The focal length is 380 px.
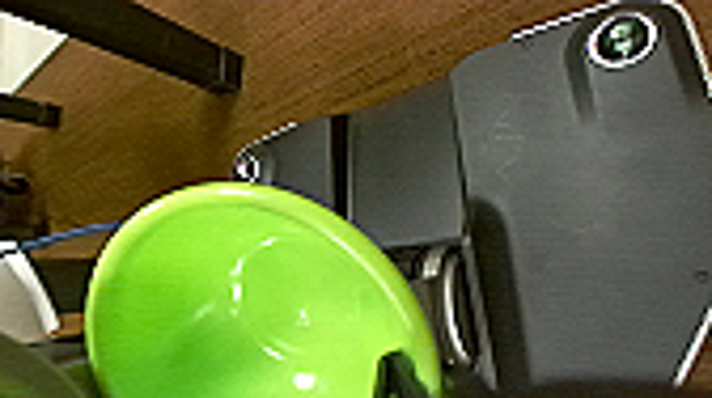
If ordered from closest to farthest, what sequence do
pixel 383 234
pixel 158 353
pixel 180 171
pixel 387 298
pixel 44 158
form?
pixel 387 298 → pixel 158 353 → pixel 383 234 → pixel 180 171 → pixel 44 158

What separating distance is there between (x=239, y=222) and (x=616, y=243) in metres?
0.370

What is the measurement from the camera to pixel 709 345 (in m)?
0.339

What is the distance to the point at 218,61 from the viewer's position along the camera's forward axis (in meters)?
0.964

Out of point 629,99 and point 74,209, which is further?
point 74,209

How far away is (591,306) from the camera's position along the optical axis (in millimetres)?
360

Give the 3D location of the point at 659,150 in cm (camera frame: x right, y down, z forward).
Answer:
(28.4, -4.6, 35.7)

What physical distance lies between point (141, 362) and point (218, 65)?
95.4 centimetres

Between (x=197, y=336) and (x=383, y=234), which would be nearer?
(x=197, y=336)

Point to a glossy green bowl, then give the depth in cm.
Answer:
(256,302), 15.1 cm

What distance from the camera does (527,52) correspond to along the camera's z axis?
438mm

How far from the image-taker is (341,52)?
743mm

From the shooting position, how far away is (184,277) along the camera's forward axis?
144 mm

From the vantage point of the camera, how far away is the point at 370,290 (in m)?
0.125

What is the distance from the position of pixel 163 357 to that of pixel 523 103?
42.2 cm

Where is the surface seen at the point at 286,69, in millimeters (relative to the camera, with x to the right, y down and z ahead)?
(-154, -289, 855)

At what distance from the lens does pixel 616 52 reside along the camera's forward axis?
14.98 inches

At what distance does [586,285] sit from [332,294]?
32.6cm
